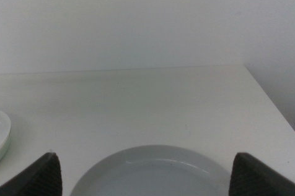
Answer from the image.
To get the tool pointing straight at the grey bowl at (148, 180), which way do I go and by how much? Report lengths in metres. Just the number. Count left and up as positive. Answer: -0.015, -0.140
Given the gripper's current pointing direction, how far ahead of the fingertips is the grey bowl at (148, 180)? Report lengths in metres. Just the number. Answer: 0.186
